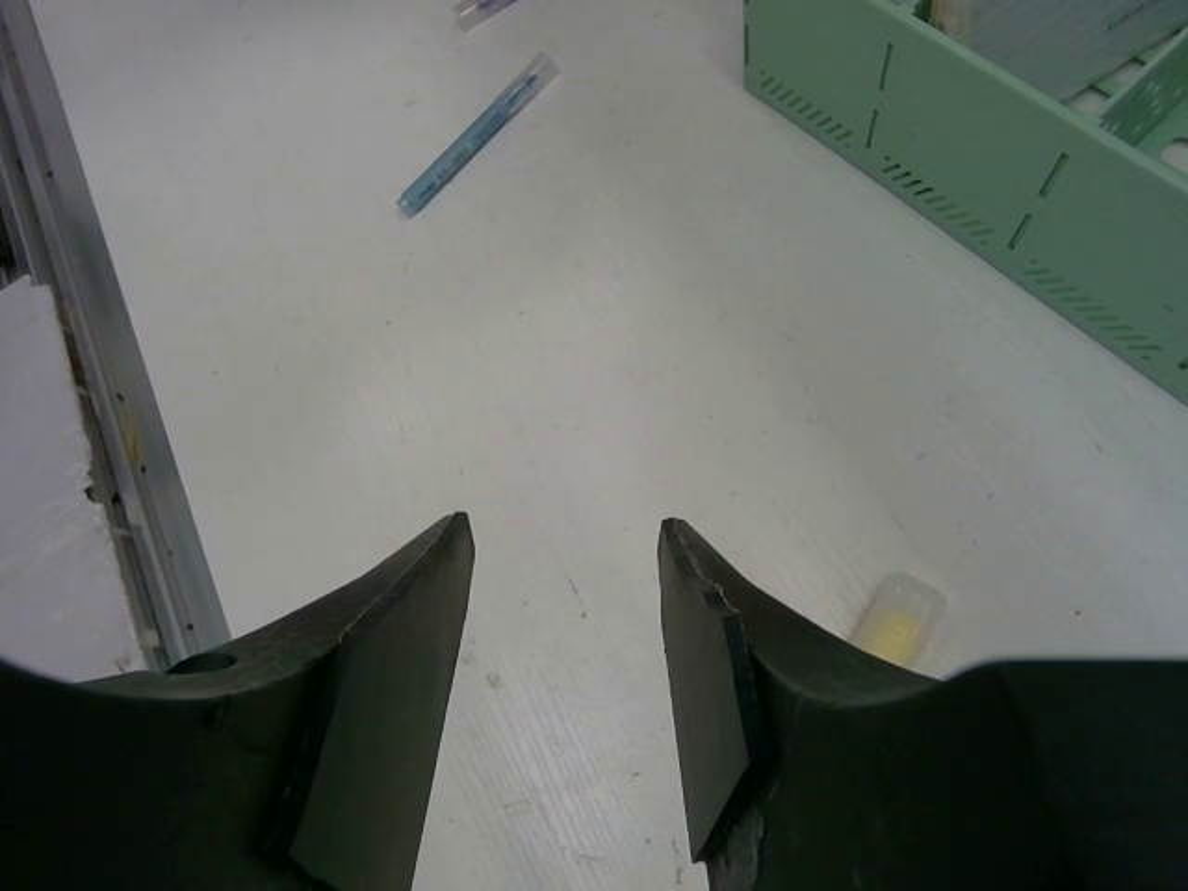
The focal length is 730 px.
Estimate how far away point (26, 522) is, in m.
0.382
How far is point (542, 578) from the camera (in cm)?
32.1
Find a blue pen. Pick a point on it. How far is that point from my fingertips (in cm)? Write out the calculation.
Where the fingertips would meet: pixel (563, 537), depth: about 14.9 cm
Blue pen: pixel (542, 69), depth: about 40.1 cm
Forward = object depth - fingertip depth = 40.1 - 14.9 = 25.2 cm
Right of the fingertips: about -2.2 cm
Down from the fingertips: about -23.2 cm
Total distance = sqrt(forward^2 + right^2 + down^2) = sqrt(25.2^2 + (-2.2)^2 + (-23.2)^2) = 34.3 cm
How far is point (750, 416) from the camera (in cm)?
32.6
